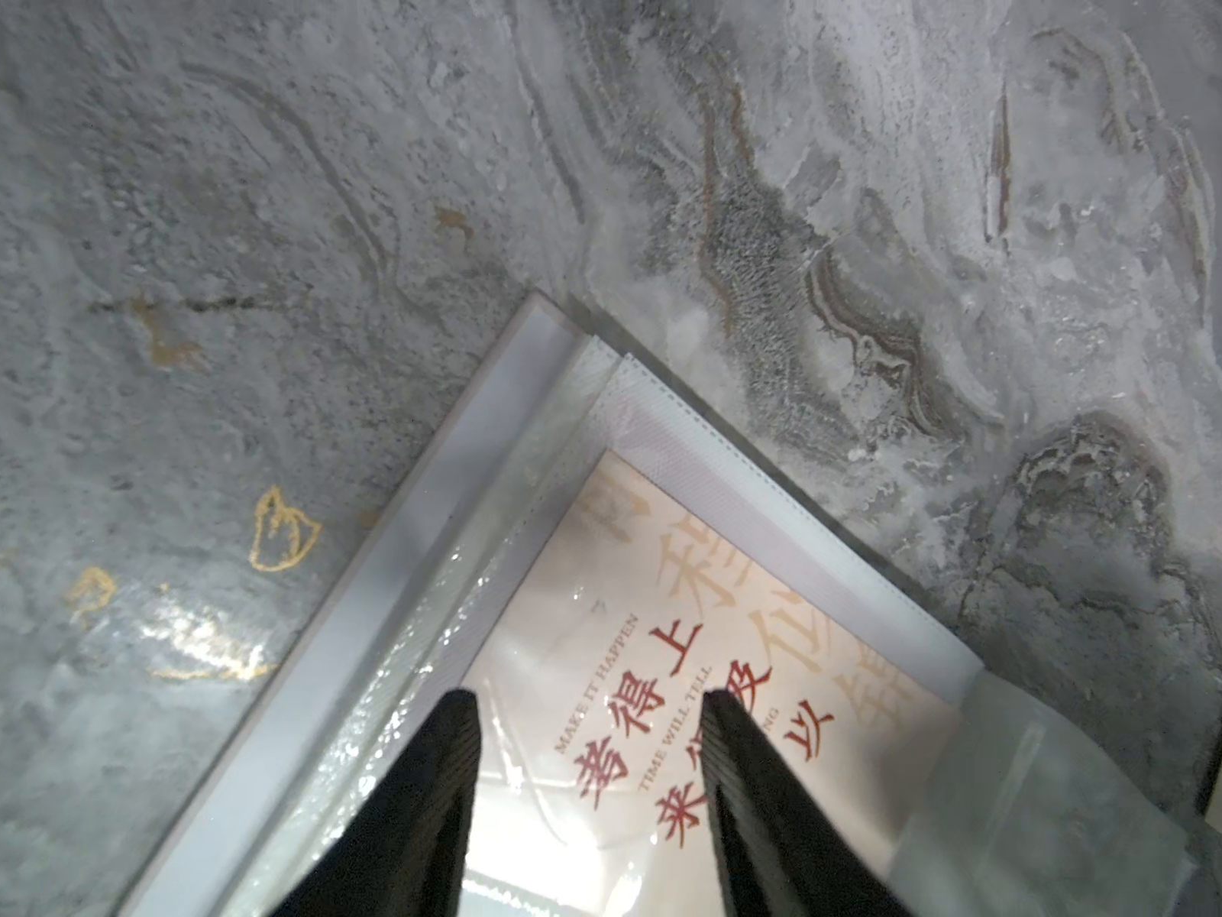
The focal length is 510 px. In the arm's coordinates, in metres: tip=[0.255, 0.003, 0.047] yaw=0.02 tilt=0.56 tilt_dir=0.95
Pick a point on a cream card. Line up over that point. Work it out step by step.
Cream card: pixel (643, 619)
Spot straight below the gripper: (552, 657)
Error right in the picture ~ 0.023 m
Error up in the picture ~ 0.006 m
Picture right, in the arm's axes = (cos(yaw), sin(yaw)) = (cos(0.02), sin(0.02)) = (1.000, 0.020)
Picture up, in the arm's axes = (-sin(yaw), cos(yaw)) = (-0.020, 1.000)
Move = error right * picture right + error up * picture up = 0.023 * (1.000, 0.020) + 0.006 * (-0.020, 1.000) = (0.023, 0.006) m
Target = tip + move = (0.255, 0.003) + (0.023, 0.006) = (0.278, 0.009) m
Distance to move = sqrt(0.023**2 + 0.006**2) = 0.024 m
Already lined up (within 0.02 m)? 0.024 >= 0.02, so no
